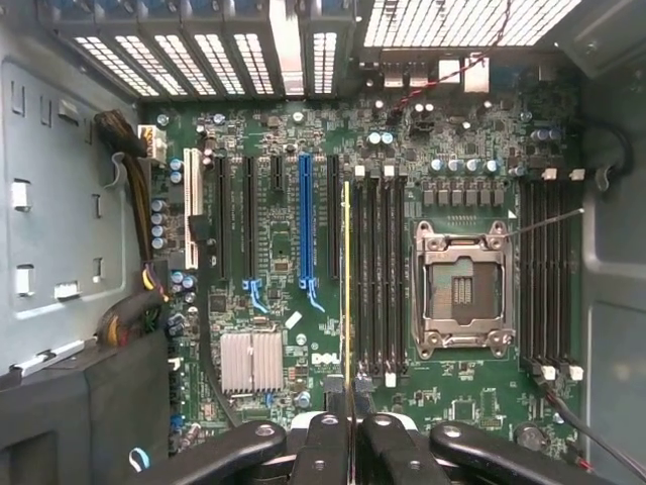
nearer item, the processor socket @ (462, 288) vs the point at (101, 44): the point at (101, 44)
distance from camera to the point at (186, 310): 11.7 inches
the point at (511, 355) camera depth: 11.8 inches
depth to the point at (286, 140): 11.6 inches
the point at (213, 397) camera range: 11.7 inches
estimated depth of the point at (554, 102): 11.7 inches
